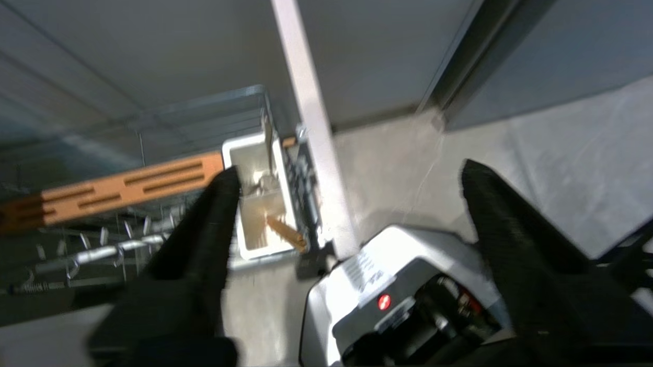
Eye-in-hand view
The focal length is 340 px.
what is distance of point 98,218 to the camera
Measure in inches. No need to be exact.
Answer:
20 in.
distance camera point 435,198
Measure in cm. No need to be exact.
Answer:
100 cm.
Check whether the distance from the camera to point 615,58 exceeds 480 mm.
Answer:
Yes.
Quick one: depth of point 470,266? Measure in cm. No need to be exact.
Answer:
71 cm.
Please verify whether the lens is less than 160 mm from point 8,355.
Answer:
No.
